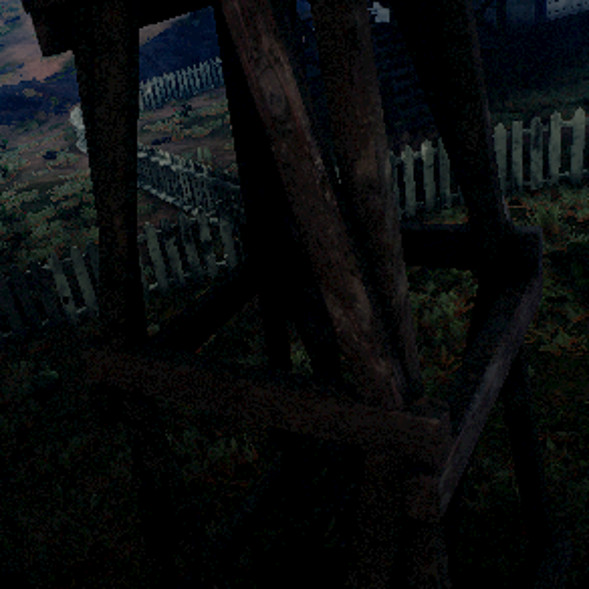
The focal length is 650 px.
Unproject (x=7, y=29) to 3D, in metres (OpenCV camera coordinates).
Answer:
(-13.69, -12.60, 28.99)

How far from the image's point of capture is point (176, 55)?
81.9 ft

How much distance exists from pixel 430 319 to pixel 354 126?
5370 millimetres

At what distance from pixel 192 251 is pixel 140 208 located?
389cm

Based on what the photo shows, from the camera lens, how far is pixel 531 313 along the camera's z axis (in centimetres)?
293

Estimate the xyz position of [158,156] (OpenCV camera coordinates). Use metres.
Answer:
(-2.62, -2.59, 11.88)

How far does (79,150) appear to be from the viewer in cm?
1834

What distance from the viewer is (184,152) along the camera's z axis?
1560 cm

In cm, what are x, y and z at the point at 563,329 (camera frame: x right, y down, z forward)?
(245, 34, 663)

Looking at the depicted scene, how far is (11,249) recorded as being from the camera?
10.7 metres

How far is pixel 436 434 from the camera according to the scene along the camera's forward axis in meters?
1.90

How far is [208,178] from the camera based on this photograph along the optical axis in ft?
33.2

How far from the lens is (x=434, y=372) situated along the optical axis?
6239 millimetres

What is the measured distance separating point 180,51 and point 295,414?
25.4m

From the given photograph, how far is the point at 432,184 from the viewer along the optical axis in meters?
9.60
